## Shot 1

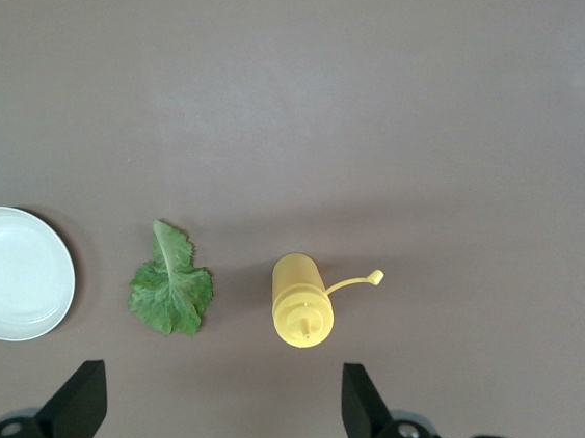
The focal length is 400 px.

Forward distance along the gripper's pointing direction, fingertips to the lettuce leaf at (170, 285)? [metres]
0.398
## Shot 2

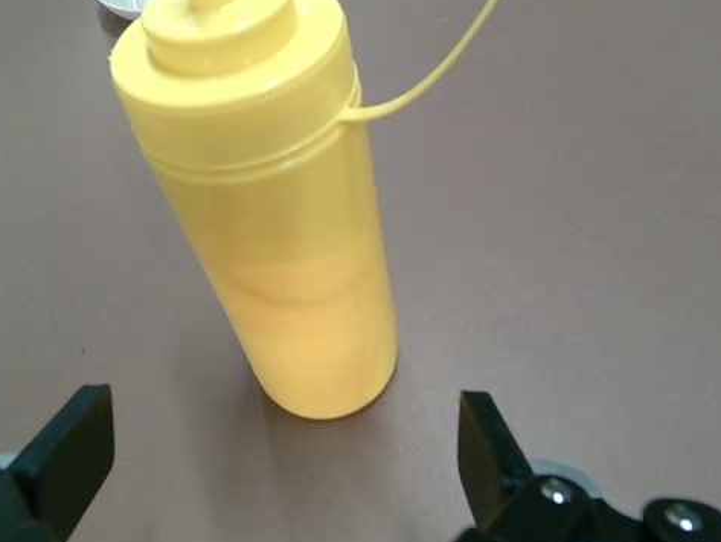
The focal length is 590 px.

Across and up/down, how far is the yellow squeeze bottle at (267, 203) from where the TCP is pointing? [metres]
0.005 to the left, 0.058 up
